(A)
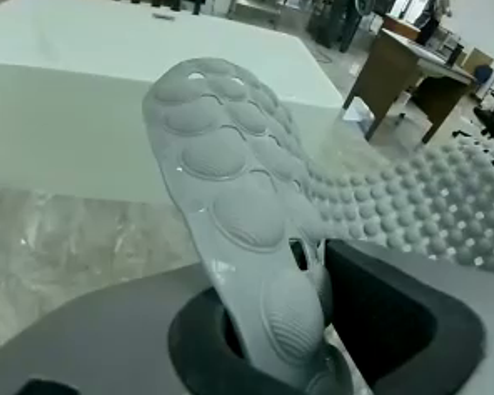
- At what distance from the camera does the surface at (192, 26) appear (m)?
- 0.97 metres.
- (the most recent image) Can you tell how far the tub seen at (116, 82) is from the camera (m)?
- 0.62 metres.
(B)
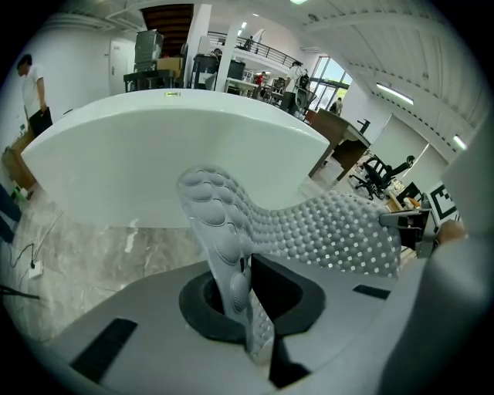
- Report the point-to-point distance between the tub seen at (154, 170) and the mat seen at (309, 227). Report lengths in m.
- 0.40 metres.
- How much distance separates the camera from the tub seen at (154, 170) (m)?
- 0.27 metres.
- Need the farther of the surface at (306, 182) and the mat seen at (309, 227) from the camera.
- The surface at (306, 182).
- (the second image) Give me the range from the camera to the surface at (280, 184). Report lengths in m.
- 0.48 metres.
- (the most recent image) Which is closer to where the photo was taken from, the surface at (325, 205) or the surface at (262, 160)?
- The surface at (325, 205).
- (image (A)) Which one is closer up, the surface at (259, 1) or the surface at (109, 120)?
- The surface at (109, 120).
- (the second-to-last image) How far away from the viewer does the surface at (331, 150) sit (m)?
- 1.54 metres.
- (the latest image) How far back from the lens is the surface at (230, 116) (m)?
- 0.23 metres.
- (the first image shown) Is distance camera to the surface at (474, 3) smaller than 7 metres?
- Yes.
